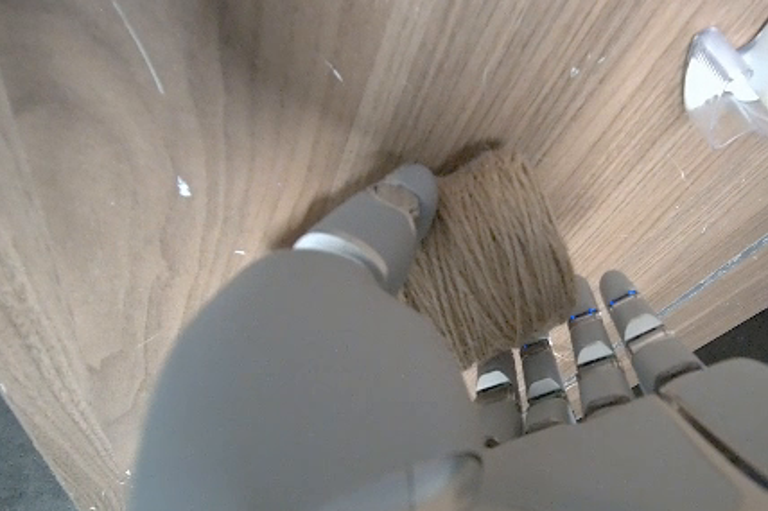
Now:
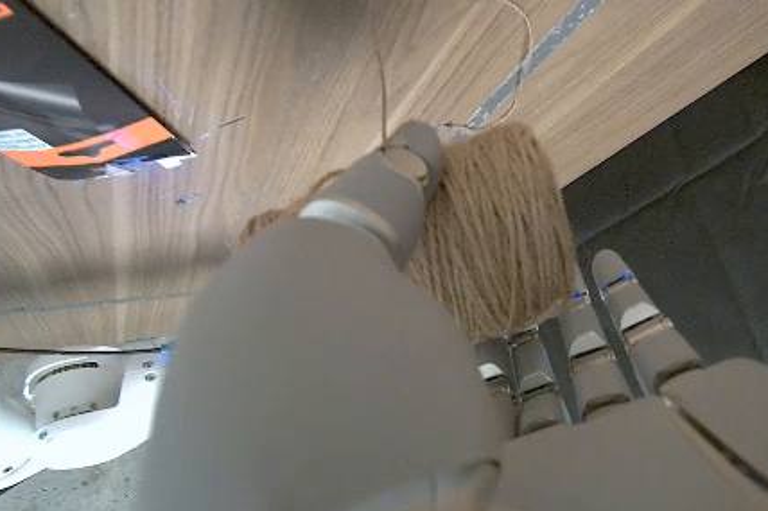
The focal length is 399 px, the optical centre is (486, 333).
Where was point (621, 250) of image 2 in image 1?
hidden
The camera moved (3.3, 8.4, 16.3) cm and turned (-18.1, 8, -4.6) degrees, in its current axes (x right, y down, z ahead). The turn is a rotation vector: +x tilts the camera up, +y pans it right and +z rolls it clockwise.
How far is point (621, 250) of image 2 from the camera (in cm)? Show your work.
In image 1: hidden, so can't triangulate
Estimated depth ≈ 56.8 cm
